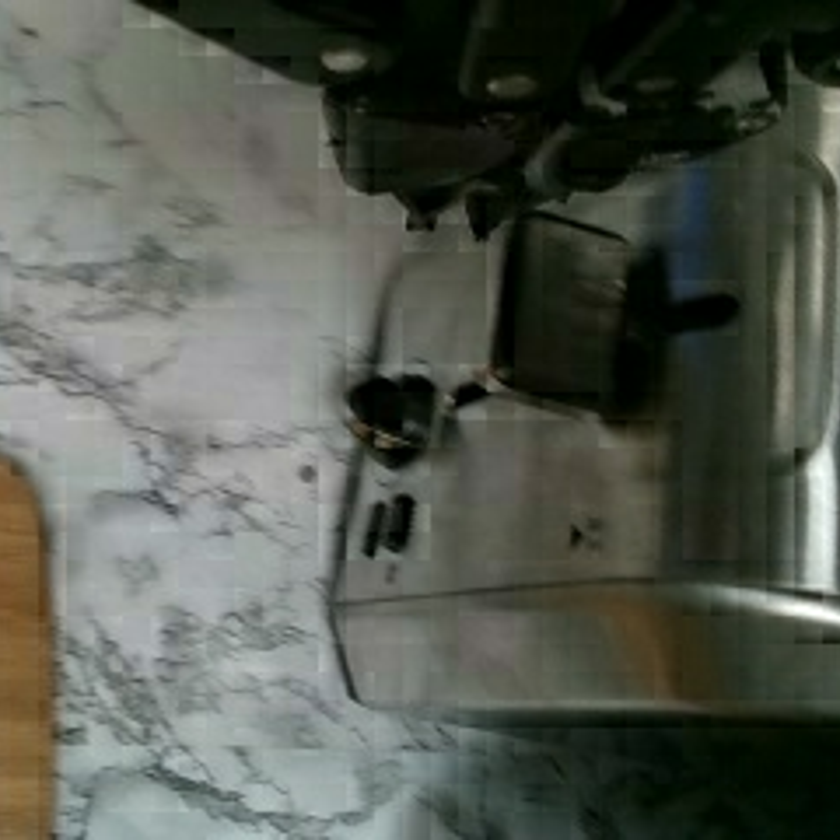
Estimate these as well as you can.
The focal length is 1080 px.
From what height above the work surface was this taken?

329 mm

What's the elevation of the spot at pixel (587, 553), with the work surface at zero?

143 mm

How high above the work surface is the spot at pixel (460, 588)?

96 mm

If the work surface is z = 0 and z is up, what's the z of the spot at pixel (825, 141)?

182 mm

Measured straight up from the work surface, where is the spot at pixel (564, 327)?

155 mm

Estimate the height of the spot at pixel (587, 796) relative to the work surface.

0 mm

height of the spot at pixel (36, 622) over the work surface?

18 mm

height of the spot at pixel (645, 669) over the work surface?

149 mm

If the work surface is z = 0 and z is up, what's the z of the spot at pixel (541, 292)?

156 mm

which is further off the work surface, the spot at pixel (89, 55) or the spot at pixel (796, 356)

the spot at pixel (796, 356)

